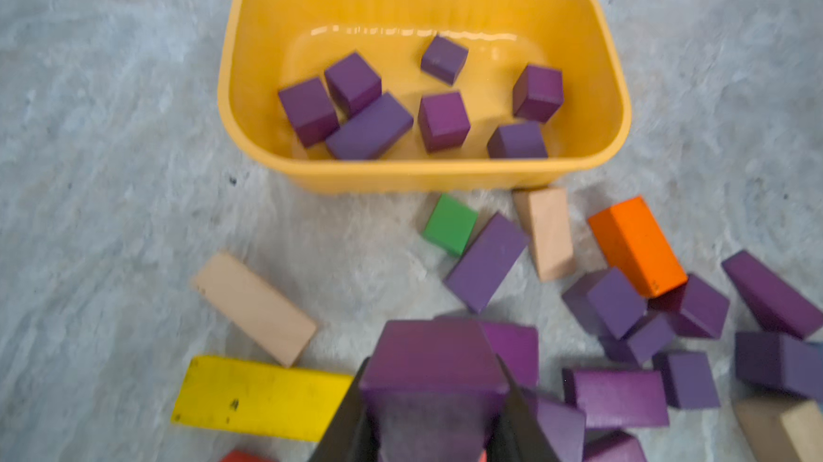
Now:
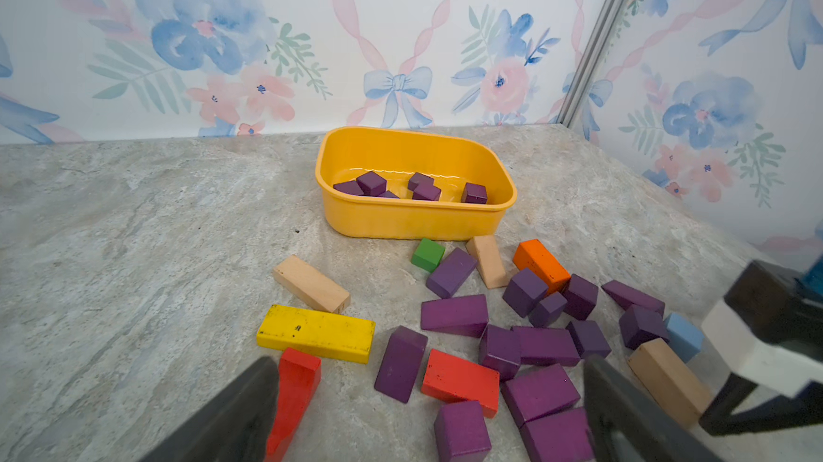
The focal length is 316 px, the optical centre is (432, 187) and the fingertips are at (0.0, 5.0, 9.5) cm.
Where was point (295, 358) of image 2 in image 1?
out of view
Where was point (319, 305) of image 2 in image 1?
[268, 354]
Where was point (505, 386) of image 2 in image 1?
out of view
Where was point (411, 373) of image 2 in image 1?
out of view
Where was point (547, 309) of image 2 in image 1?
[636, 353]
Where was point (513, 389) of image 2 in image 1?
out of view
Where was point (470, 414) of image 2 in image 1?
out of view
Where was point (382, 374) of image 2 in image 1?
out of view
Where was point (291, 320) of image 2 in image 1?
[222, 390]
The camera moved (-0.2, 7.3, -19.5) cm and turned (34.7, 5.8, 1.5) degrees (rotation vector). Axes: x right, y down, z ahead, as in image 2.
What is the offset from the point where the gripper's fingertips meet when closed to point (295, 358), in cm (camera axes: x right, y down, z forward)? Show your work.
Match in image 1: out of view, so can't triangulate
Depth by eye ≈ 22.8 cm
Right of the camera ≈ -9.9 cm
Down from the camera ≈ 11.5 cm
From the fingertips = (right, down, depth) - fingertips = (-9.9, 11.5, 22.8) - (0.0, 5.0, 9.5) = (-9.9, 6.5, 13.3) cm
Between the fingers? no
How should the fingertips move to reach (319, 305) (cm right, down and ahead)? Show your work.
Match in image 1: (268, 354)
Lens distortion: small
Corrected for the turn = (268, 354) rotated by (-34.7, -5.8, -1.5) degrees = (41, 868)
Disparity in y = 868 - 305 = 563 px
Pixels from centre = 868 - 187 = 681 px
Depth = (focal length × move down - pixels from centre × move ahead) / disparity = (316 × 7.3 - 681 × (-19.5)) / 563 = (2306.8 - (-13279.5)) / 563 = 15586.3 / 563 = 27.7 cm
Right of the camera ≈ -9.8 cm
Down from the camera ≈ 9.7 cm
From the fingertips = (right, down, depth) - fingertips = (-9.8, 9.7, 27.7) - (0.0, 5.0, 9.5) = (-9.8, 4.7, 18.2) cm
Between the fingers? no
